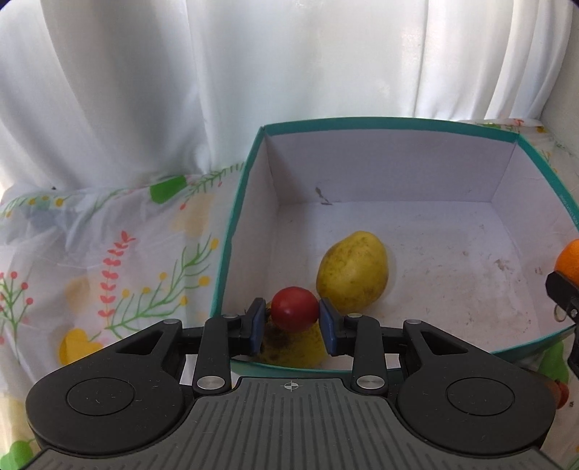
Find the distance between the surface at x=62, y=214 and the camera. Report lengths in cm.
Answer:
29.8cm
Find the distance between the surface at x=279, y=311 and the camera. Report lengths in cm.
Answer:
13.8cm
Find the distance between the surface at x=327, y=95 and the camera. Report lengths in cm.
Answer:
33.5cm
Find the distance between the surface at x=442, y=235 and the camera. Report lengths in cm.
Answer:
26.3cm
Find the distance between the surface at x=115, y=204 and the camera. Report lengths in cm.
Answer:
33.2cm
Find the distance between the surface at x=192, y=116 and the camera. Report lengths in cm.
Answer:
31.0cm
